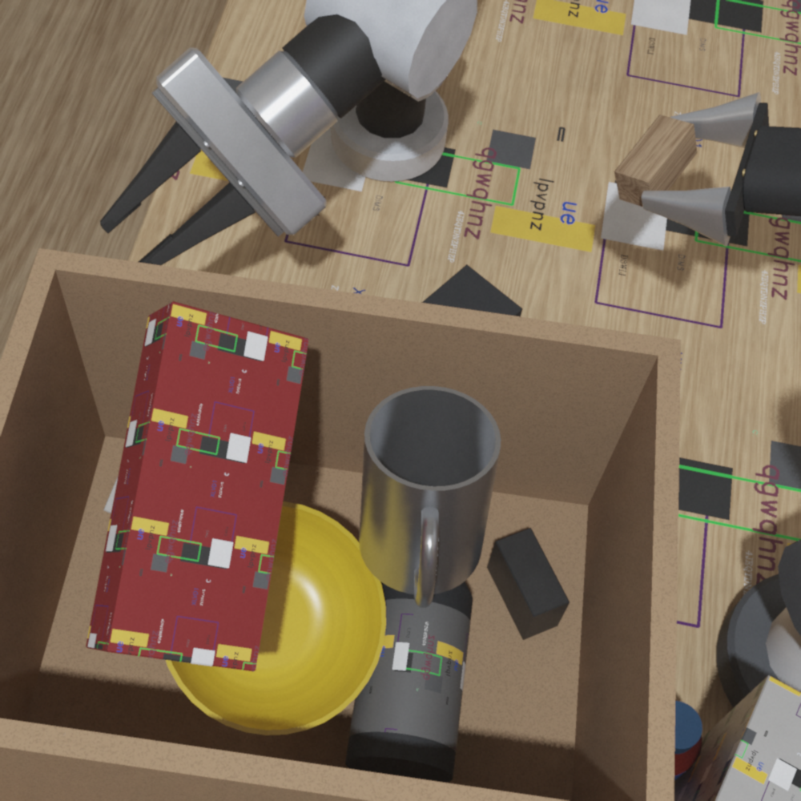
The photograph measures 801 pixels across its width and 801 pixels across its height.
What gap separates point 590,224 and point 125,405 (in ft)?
1.438

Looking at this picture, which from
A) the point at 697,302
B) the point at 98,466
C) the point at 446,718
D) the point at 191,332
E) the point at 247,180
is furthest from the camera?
the point at 697,302

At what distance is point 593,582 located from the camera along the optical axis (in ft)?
2.849

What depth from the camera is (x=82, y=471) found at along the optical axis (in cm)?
89.1

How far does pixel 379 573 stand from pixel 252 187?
0.269 m

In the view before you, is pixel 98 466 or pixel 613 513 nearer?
pixel 613 513

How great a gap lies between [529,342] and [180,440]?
22.6 centimetres

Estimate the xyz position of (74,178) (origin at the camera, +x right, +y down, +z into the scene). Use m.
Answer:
(-0.504, -0.343, 1.912)

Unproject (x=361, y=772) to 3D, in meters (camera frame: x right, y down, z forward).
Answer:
(-0.019, 0.186, 0.620)

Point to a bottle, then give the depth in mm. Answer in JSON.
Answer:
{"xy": [414, 689], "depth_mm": 762}

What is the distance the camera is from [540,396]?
815mm

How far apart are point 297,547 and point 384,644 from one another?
0.282 ft

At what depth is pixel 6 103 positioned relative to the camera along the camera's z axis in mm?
1977

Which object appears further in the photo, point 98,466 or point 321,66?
point 98,466

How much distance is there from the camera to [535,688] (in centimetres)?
87.0

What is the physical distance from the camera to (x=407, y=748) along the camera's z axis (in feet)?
2.444

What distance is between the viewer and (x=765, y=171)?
763 mm

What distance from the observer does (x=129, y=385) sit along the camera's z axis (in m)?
0.872
